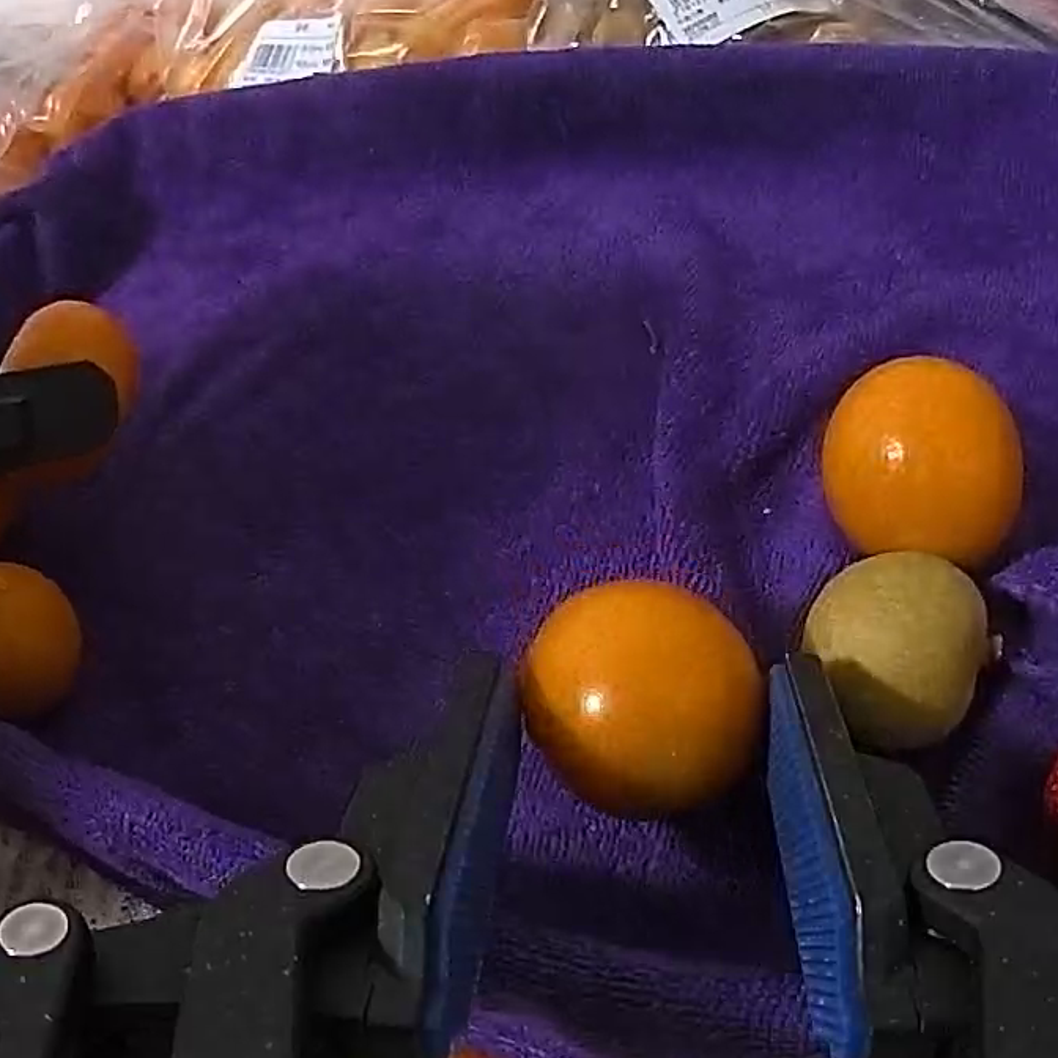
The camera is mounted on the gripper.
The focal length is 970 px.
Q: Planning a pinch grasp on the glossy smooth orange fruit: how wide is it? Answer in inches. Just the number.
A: 1
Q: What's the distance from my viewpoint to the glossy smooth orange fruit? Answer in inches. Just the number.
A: 4
